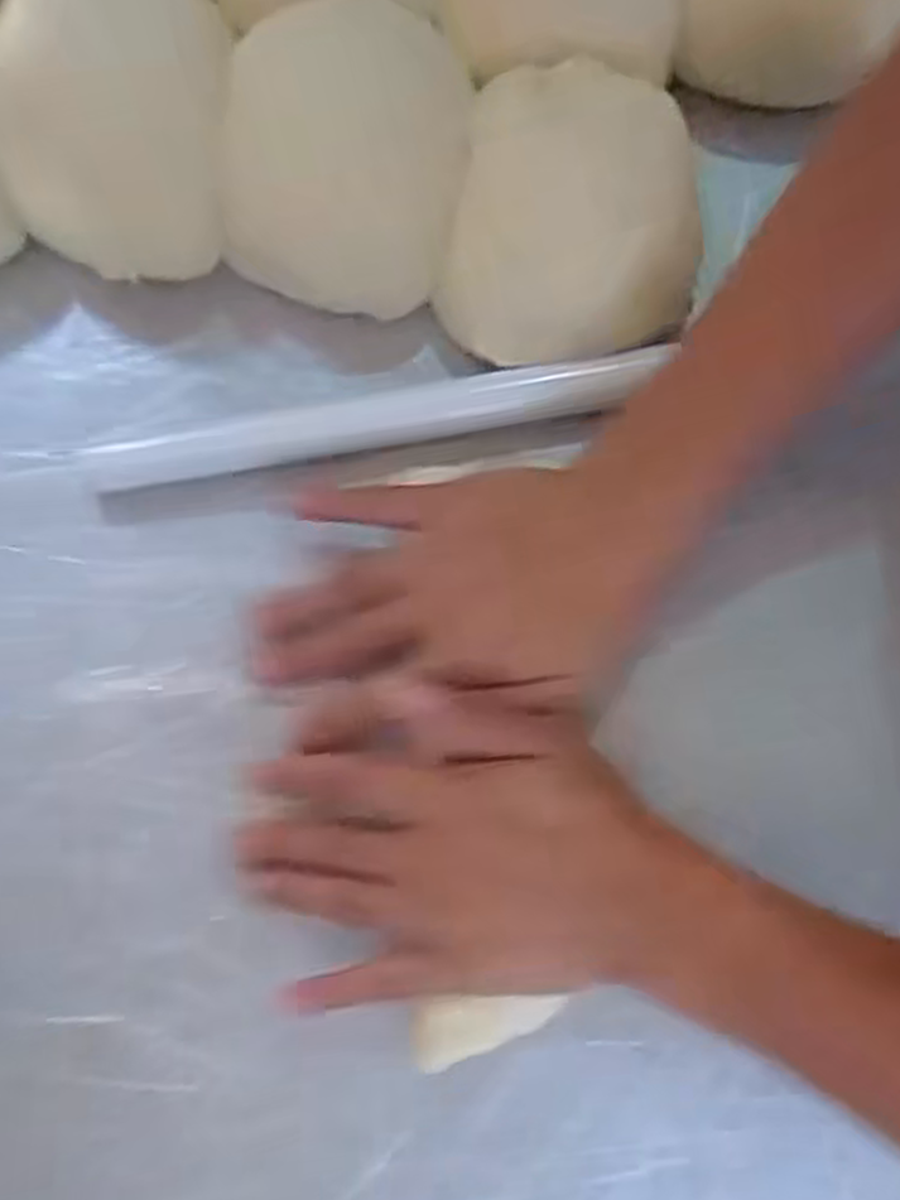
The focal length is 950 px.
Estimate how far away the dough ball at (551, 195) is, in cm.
39.8
